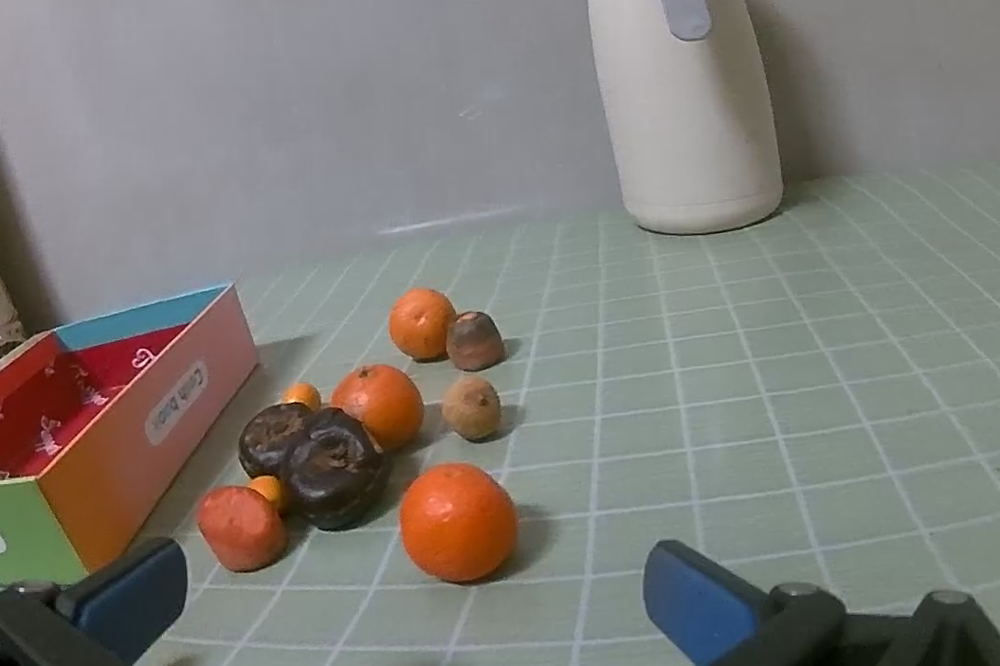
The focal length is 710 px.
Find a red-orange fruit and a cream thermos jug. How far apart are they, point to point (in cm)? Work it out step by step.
Red-orange fruit: at (242, 527), depth ≈ 26.7 cm
Cream thermos jug: at (682, 58), depth ≈ 42.1 cm
Difference across the image ≈ 37.1 cm
Depth difference = 42.1 - 26.7 = 15.4 cm
Total distance = √(difference across the image² + depth difference²) = √(37.1² + 15.4²) = 40.2 cm
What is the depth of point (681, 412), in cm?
28.8
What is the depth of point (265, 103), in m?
0.664
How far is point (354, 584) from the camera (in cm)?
24.6
